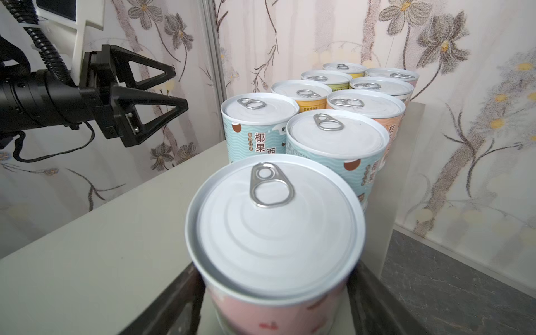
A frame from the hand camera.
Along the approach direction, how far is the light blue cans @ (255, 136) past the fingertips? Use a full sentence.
The forward offset of the light blue cans @ (255, 136) from the gripper's fingertips along the tool axis is 9.0 centimeters.
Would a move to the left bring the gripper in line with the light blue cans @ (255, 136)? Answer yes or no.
yes
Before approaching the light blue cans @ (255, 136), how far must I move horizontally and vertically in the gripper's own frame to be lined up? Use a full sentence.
The in-plane displacement from the gripper axis to the light blue cans @ (255, 136) amounts to 1.5 centimeters left and 3.3 centimeters up.
